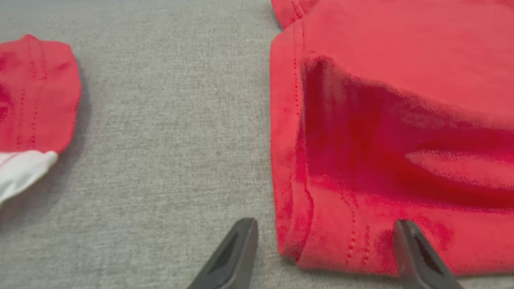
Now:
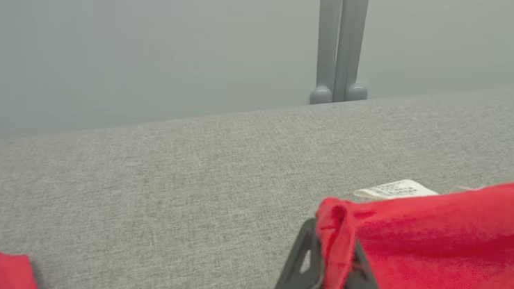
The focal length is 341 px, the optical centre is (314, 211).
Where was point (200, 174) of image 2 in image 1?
[224, 17]
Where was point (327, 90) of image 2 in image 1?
hidden
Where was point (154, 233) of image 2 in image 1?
[178, 46]
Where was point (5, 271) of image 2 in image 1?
[49, 46]
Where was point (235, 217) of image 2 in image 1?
[251, 42]
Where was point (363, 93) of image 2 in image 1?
hidden
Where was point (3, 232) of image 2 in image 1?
[50, 41]
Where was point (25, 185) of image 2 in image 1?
[71, 19]
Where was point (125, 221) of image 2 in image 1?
[154, 38]
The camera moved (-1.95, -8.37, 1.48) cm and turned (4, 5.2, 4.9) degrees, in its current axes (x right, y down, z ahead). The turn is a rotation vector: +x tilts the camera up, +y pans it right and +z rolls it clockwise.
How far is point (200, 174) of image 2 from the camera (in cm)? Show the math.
Same point in image 1: (224, 17)
Lens distortion: small
Corrected for the turn = (224, 17) rotated by (-4, -5.2, -4.9) degrees = (179, 52)
Disparity in y = 52 - 174 = -122 px
Pixels from centre = 52 - 211 = -159 px
Depth = (focal length × move down - pixels from centre × move ahead) / disparity = (341 × (-8.37) - (-159) × 1.48) / (-122) = (-2854.17 - (-235.32)) / (-122) = -2618.85 / (-122) = 21.5 cm
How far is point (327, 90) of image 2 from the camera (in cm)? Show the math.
Same point in image 1: hidden, so can't triangulate
Depth ≈ 59.5 cm
